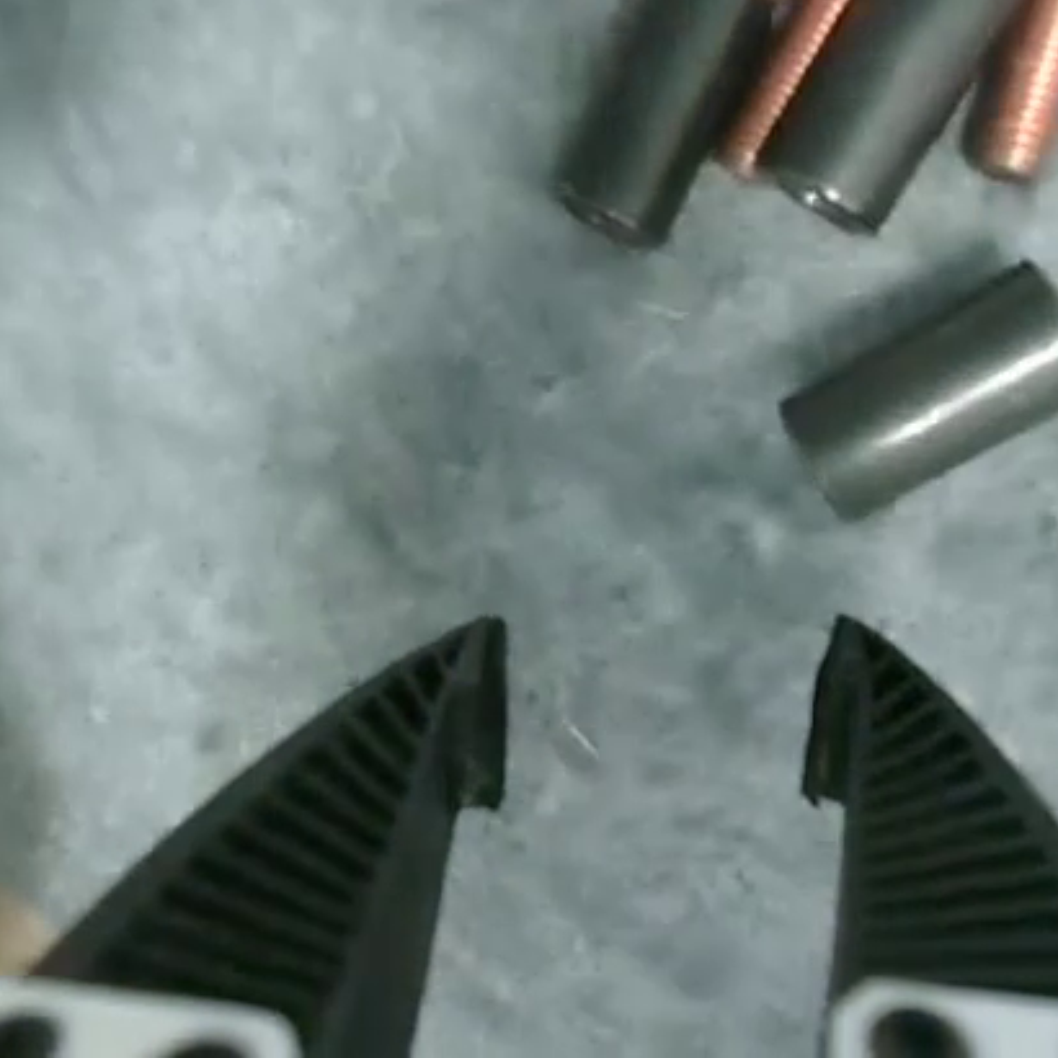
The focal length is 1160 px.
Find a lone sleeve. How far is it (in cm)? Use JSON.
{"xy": [940, 390], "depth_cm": 13.6}
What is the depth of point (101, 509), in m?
0.19
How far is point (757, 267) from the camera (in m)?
0.16
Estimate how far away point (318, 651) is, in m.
0.17
